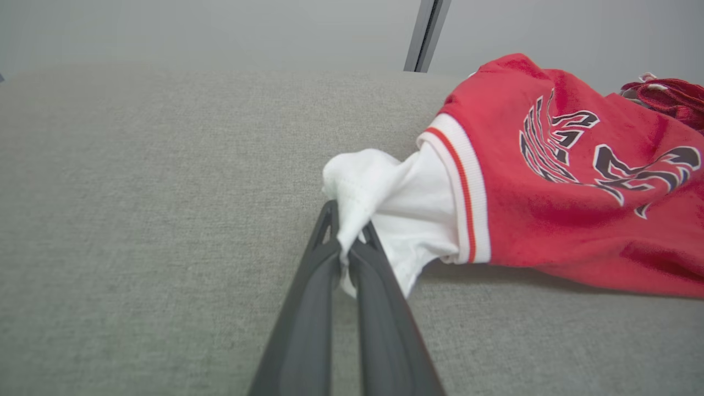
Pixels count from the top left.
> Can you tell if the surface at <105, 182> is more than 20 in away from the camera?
no
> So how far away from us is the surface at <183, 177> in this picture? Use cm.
approximately 17 cm
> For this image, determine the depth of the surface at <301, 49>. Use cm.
approximately 59 cm
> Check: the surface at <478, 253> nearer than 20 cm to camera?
yes
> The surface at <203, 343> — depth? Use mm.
approximately 113 mm
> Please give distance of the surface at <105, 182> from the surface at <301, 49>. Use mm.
approximately 529 mm
